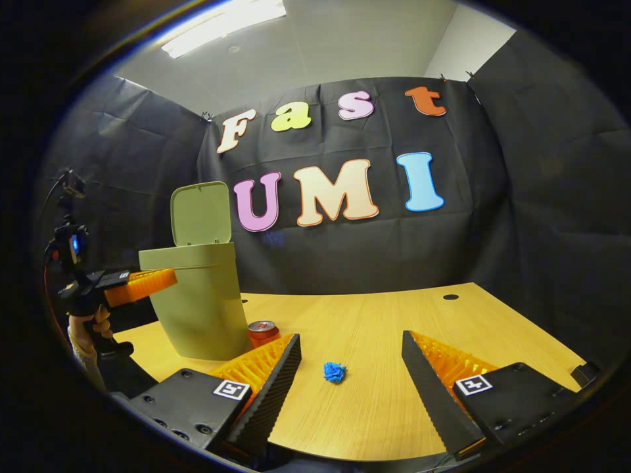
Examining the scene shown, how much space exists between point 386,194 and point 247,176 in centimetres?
74.3

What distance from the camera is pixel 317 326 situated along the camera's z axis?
1.822 ft

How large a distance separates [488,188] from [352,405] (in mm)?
990

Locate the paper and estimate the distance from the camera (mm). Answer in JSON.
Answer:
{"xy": [335, 372], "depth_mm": 290}

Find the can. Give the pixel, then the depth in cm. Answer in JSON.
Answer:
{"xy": [263, 332], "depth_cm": 30.1}

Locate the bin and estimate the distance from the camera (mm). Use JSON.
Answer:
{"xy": [202, 302], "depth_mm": 357}

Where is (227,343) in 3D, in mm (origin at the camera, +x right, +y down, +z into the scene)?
(-194, 245, 374)

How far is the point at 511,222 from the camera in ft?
2.125

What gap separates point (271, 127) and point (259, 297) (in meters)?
1.062

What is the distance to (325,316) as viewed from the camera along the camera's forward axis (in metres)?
0.622

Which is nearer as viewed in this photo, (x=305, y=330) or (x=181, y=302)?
(x=181, y=302)

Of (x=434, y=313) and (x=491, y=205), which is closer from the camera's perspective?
(x=434, y=313)

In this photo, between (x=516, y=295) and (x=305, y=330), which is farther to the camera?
(x=516, y=295)

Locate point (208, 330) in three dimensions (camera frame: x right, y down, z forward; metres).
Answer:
(-0.225, 0.202, 0.357)

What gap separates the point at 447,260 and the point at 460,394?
0.831 metres

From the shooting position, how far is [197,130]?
3.712 ft

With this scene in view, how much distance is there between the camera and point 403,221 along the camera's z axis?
0.808 meters

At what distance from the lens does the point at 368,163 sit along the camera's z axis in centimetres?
89.3

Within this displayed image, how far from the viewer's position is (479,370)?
6.4 cm

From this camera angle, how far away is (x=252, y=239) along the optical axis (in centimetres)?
107.6
